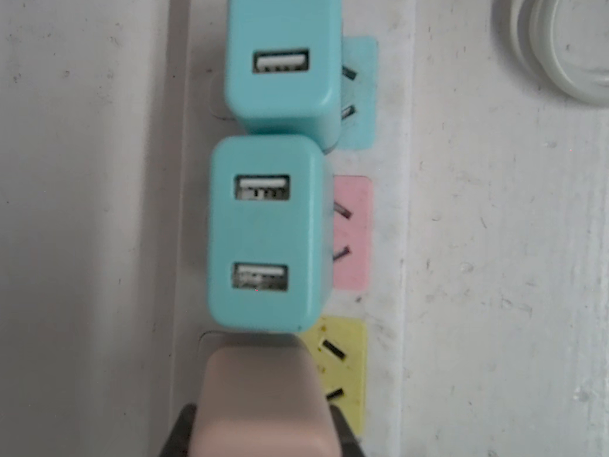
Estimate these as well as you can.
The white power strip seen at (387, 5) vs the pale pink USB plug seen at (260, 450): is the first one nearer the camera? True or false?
False.
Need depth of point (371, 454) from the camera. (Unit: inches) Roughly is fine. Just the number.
5
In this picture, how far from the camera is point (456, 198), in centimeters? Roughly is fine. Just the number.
15
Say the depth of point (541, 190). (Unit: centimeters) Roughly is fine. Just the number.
15
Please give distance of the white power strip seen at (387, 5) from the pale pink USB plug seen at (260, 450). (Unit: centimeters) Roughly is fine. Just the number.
12
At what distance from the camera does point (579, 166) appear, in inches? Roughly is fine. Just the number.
6
